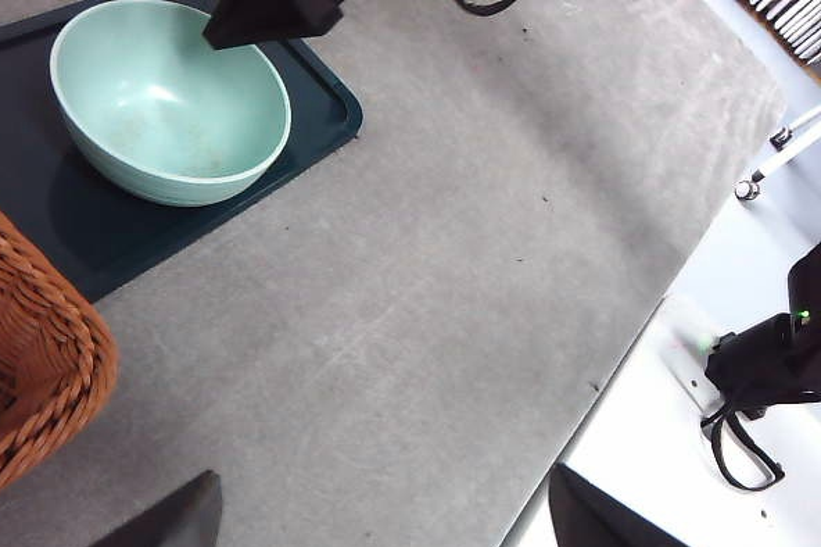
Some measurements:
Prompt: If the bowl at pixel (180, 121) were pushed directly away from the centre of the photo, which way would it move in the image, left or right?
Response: Left.

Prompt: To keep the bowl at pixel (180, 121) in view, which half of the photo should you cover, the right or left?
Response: Right.

